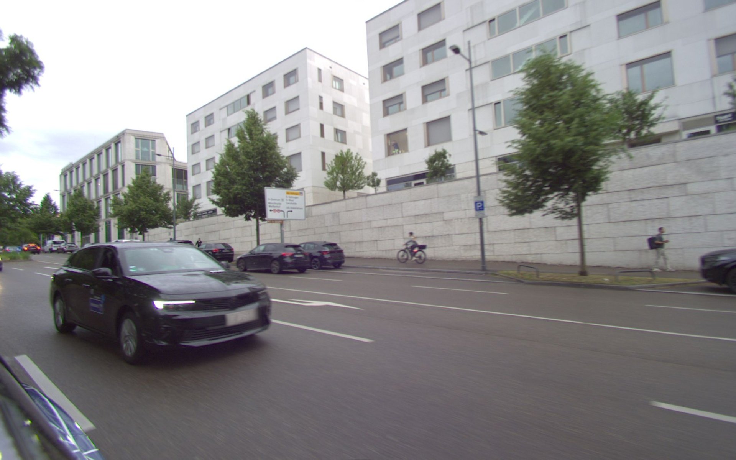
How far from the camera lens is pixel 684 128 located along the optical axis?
2005 centimetres

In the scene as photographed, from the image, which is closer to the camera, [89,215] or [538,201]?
[538,201]

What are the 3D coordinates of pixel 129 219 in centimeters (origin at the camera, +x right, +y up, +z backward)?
(-2169, 86, -3563)

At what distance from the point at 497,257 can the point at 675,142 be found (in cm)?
925

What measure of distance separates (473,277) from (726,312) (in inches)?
335

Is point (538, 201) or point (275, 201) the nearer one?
point (538, 201)

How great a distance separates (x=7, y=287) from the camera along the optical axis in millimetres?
13091

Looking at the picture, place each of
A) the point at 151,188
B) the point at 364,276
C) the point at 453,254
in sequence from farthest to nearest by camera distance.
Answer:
the point at 151,188 → the point at 453,254 → the point at 364,276

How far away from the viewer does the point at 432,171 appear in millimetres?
24763

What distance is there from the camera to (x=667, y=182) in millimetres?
16655

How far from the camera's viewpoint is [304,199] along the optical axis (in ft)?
84.5

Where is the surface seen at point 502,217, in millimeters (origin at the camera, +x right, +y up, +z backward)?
(7777, 628, -21202)

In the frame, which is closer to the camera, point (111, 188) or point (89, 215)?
point (89, 215)

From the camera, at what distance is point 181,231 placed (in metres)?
45.6

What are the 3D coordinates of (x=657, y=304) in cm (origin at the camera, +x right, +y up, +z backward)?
(673, -169, -871)

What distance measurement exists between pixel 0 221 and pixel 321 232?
1184 inches

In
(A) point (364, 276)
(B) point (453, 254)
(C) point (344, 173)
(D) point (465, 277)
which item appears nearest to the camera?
(D) point (465, 277)

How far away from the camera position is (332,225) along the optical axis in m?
29.6

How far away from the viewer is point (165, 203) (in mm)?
37727

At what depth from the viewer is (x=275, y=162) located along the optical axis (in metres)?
24.6

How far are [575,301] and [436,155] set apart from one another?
21520mm

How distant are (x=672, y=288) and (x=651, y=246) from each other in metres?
5.77

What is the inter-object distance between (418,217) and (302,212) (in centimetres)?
768
